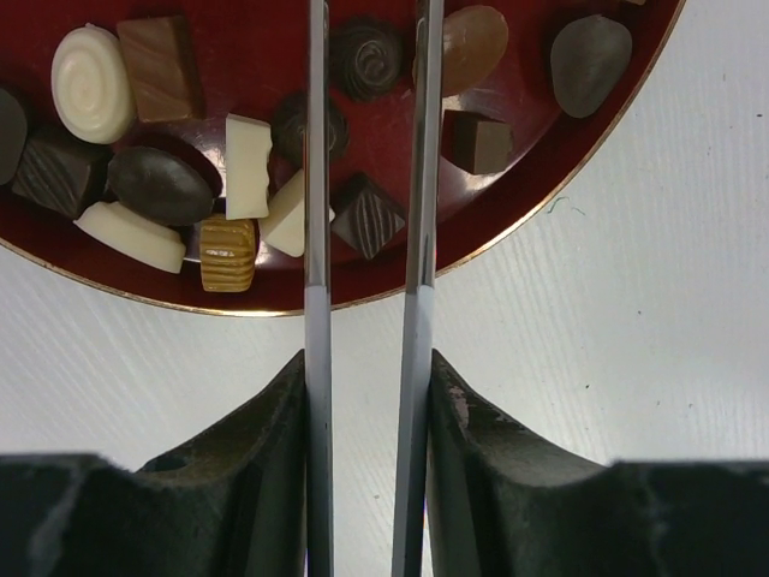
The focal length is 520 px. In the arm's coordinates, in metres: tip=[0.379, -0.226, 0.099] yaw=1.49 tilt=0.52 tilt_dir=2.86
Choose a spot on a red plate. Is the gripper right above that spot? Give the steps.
Red plate: at (1, 36)
Spot straight below the gripper: (351, 272)
Gap right in the image ≈ -0.118 m
Gap up in the image ≈ 0.090 m
Image right, in the arm's axes = (cos(yaw), sin(yaw)) = (cos(1.49), sin(1.49)) = (0.081, 0.997)
Image up, in the arm's axes = (-sin(yaw), cos(yaw)) = (-0.997, 0.081)
Move = gap right × image right + gap up × image up = -0.118 × (0.081, 0.997) + 0.090 × (-0.997, 0.081) = (-0.099, -0.110) m
Target = tip + move = (0.379, -0.226) + (-0.099, -0.110) = (0.280, -0.336) m
Length of the move = √((-0.099)² + (-0.110)²) = 0.148 m
Lined up (within 0.02 m)? 0.148 ≥ 0.02, so no
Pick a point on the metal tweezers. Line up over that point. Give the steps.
Metal tweezers: at (418, 307)
Spot straight below the gripper: (351, 272)
Gap right in the image ≈ 0.008 m
Gap up in the image ≈ 0.028 m (measured parallel to the ground, though from here the point appears below the landing spot)
Image right, in the arm's axes = (cos(yaw), sin(yaw)) = (cos(1.49), sin(1.49)) = (0.081, 0.997)
Image up, in the arm's axes = (-sin(yaw), cos(yaw)) = (-0.997, 0.081)
Move = gap right × image right + gap up × image up = 0.008 × (0.081, 0.997) + 0.028 × (-0.997, 0.081) = (-0.027, 0.010) m
Target = tip + move = (0.379, -0.226) + (-0.027, 0.010) = (0.352, -0.216) m
Length of the move = √((-0.027)² + 0.010²) = 0.029 m
Lined up before moving (within 0.02 m)? 0.029 ≥ 0.02, so no
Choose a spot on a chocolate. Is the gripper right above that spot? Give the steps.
Chocolate: at (156, 48)
Spot straight below the gripper: (351, 272)
Gap right in the image ≈ -0.063 m
Gap up in the image ≈ 0.084 m
Image right, in the arm's axes = (cos(yaw), sin(yaw)) = (cos(1.49), sin(1.49)) = (0.081, 0.997)
Image up, in the arm's axes = (-sin(yaw), cos(yaw)) = (-0.997, 0.081)
Move = gap right × image right + gap up × image up = -0.063 × (0.081, 0.997) + 0.084 × (-0.997, 0.081) = (-0.089, -0.056) m
Target = tip + move = (0.379, -0.226) + (-0.089, -0.056) = (0.290, -0.282) m
Length of the move = √((-0.089)² + (-0.056)²) = 0.105 m
Lined up (within 0.02 m)? 0.105 ≥ 0.02, so no
